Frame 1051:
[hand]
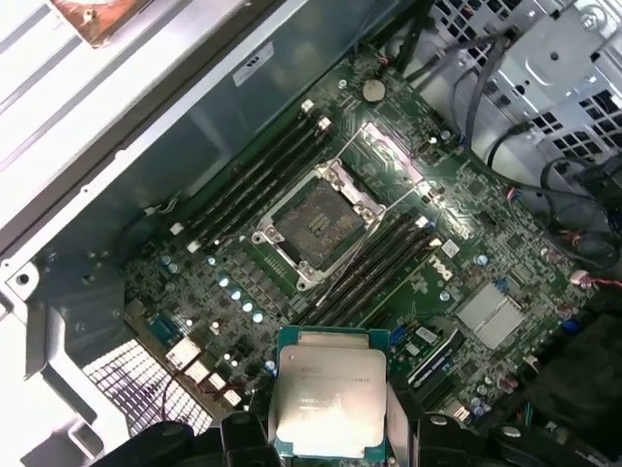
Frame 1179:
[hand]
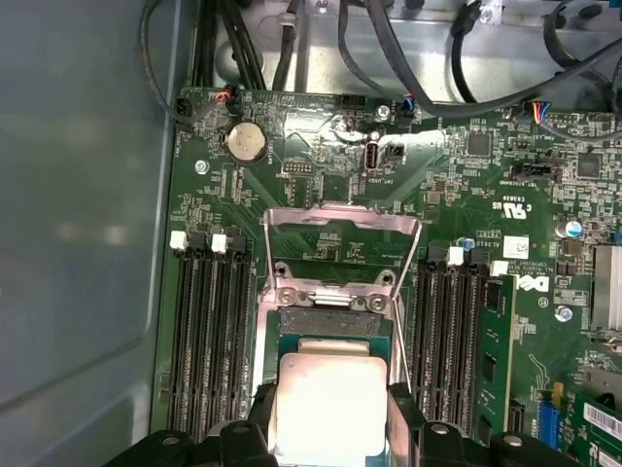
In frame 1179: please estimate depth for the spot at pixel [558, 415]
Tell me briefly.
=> About 7.3 in.
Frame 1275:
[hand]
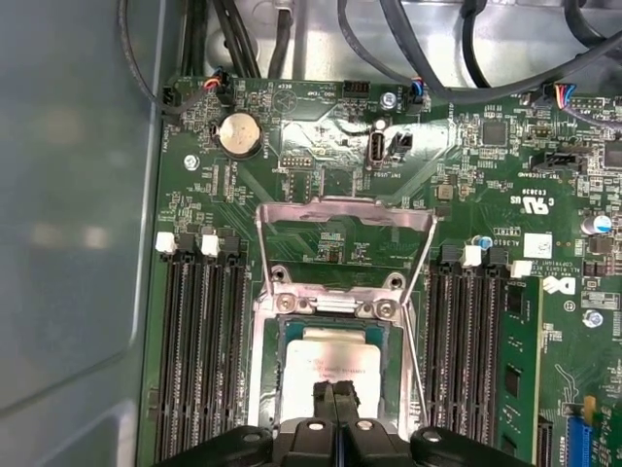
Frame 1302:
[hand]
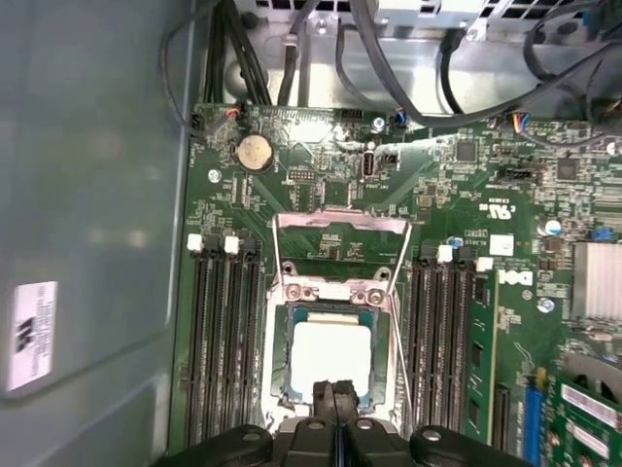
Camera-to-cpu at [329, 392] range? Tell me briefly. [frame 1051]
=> It's 6.0 in away.
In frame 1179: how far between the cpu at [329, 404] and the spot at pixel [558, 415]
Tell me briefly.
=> Around 4.8 in.
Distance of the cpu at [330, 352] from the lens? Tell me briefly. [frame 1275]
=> About 6.9 in from the camera.
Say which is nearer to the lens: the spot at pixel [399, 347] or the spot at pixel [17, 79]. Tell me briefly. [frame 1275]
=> I'd say the spot at pixel [17, 79].
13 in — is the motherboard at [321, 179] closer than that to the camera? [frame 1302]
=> Yes.
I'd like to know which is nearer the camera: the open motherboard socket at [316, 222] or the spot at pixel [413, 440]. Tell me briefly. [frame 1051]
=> The spot at pixel [413, 440].
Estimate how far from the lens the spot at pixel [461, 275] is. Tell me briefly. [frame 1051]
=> Around 13.2 in.
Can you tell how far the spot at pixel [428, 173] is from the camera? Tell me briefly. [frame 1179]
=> It's roughly 8.0 in from the lens.
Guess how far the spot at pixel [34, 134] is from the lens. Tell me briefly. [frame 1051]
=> 13.6 in.
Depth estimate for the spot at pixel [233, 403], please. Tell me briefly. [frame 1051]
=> 12.3 in from the camera.
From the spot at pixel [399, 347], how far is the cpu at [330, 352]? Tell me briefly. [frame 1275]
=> Just about 1.3 in.
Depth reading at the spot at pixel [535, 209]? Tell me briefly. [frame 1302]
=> Depth: 8.7 in.
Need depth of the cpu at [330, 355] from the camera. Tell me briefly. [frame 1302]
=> Estimated at 8.3 in.
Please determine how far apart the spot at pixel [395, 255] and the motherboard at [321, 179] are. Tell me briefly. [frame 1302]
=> Just about 2.4 in.
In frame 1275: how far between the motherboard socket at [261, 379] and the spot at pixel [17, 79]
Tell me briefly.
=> It's about 5.7 in.
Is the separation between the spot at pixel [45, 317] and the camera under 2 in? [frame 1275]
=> No.
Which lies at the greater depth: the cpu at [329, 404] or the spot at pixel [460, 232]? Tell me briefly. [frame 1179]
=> The spot at pixel [460, 232] lies farther out.
